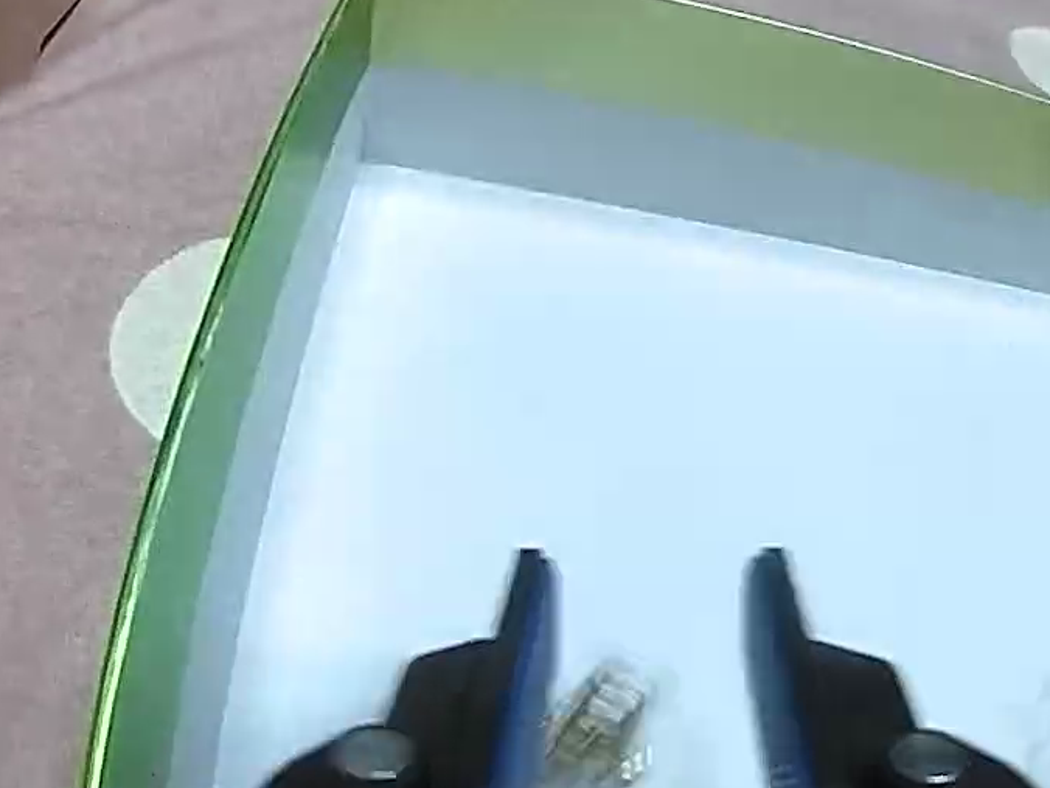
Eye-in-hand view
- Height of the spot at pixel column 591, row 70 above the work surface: 4.7 centimeters
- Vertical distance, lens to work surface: 19.2 centimeters
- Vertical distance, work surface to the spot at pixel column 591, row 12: 6.4 centimeters
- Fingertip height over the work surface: 7.2 centimeters
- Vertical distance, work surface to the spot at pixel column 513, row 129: 2.3 centimeters
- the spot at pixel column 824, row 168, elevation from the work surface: 3.2 centimeters
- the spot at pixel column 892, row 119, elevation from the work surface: 5.3 centimeters
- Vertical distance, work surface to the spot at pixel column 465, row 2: 6.0 centimeters
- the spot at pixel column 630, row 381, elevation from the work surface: 0.0 centimeters
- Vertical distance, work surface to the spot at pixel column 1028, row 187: 4.2 centimeters
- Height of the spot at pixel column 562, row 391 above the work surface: 0.0 centimeters
